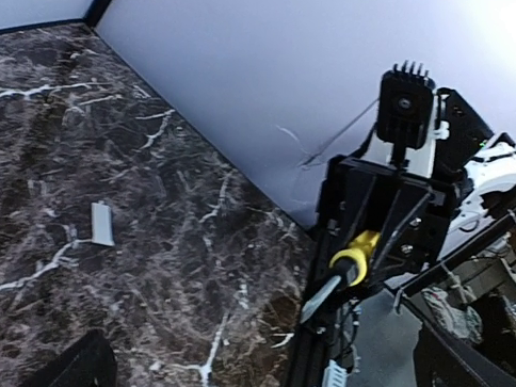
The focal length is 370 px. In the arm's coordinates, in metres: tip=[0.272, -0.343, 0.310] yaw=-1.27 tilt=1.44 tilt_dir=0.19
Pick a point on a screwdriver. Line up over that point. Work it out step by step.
Screwdriver: pixel (348, 263)
Where the gripper would land: below the picture
Error right in the picture ≈ 0.060 m
Error up in the picture ≈ 0.067 m
Picture right, in the arm's axes = (cos(yaw), sin(yaw)) = (cos(-1.27), sin(-1.27)) = (0.296, -0.955)
Picture up, in the arm's axes = (-sin(yaw), cos(yaw)) = (0.955, 0.296)
Move = error right · picture right + error up · picture up = 0.060 · (0.296, -0.955) + 0.067 · (0.955, 0.296) = (0.082, -0.037) m
Goal = tip + move = (0.272, -0.343) + (0.082, -0.037) = (0.354, -0.380) m
Length of the move = √(0.082² + (-0.037)²) = 0.090 m
Already lined up (within 0.02 m)? 0.090 ≥ 0.02, so no
